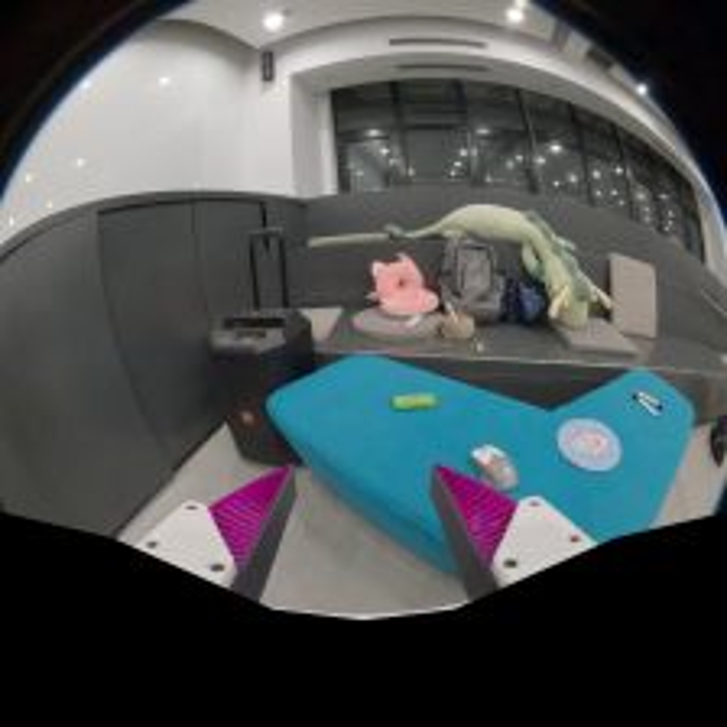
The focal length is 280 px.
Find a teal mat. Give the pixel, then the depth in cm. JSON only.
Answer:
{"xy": [391, 439], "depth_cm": 63.1}

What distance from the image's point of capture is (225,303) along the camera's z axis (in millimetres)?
1271

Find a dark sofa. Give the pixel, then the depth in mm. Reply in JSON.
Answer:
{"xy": [342, 277], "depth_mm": 1578}

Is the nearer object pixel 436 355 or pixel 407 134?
pixel 436 355

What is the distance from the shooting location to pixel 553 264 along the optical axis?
3.519 feet

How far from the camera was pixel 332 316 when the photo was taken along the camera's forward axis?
4.743ft

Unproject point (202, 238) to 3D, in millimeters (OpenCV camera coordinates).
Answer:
(-717, -551, 1027)

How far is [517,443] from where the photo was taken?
1.862 feet

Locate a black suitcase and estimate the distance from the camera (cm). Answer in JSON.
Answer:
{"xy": [254, 339], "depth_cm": 85.3}

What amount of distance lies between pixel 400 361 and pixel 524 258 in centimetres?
89.8

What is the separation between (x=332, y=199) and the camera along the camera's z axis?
6.182 feet

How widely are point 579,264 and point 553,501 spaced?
1407 millimetres

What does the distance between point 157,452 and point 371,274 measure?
1384 mm

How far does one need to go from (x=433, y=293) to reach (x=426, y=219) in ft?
2.343

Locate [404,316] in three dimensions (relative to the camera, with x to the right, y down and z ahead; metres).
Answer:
(0.190, -0.218, 1.328)

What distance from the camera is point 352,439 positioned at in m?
0.638

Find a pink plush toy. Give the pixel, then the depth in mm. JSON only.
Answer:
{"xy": [400, 287], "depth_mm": 1444}

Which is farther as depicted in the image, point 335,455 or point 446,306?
point 446,306

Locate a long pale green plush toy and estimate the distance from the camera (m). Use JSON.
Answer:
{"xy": [507, 225], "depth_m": 1.223}

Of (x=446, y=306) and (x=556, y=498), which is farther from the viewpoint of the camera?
(x=446, y=306)

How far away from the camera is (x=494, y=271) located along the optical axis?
4.063 ft

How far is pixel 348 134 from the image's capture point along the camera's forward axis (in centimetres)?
222.8

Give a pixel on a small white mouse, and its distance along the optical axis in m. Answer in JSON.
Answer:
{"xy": [491, 465], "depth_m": 0.483}
